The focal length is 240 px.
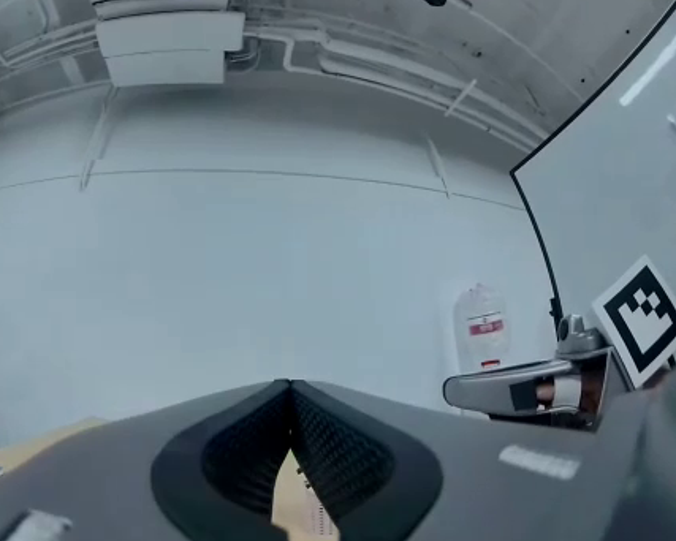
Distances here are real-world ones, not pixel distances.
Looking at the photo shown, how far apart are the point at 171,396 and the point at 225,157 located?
1323mm

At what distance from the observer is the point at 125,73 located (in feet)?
2.87

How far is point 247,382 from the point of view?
934mm

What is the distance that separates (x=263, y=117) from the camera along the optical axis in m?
1.45

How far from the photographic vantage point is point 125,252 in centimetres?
87.1

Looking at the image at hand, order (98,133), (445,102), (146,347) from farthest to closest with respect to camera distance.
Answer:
(445,102) → (98,133) → (146,347)

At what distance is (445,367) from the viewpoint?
4.360 feet

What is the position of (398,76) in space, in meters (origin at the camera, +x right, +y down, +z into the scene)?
(0.492, -1.371, 1.456)

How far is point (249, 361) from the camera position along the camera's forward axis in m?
0.96

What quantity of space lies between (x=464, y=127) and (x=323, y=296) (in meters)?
2.66

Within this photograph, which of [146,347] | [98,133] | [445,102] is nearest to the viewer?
[146,347]

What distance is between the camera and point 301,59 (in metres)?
1.29

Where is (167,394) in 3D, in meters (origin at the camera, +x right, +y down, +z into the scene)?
(-0.701, 0.546, 0.778)

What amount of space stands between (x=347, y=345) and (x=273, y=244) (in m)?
0.63

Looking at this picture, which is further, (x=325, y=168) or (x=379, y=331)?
(x=325, y=168)

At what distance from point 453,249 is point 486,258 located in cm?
36.2

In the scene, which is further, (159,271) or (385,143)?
(385,143)

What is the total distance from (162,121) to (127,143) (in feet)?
0.95

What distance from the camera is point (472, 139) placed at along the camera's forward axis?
2.39 metres

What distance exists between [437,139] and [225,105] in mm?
1875

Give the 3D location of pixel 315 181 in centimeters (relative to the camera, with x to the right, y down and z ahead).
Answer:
(-12.3, -54.7, 140.3)

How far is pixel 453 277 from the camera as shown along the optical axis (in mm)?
1558

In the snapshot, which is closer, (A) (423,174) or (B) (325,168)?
(B) (325,168)
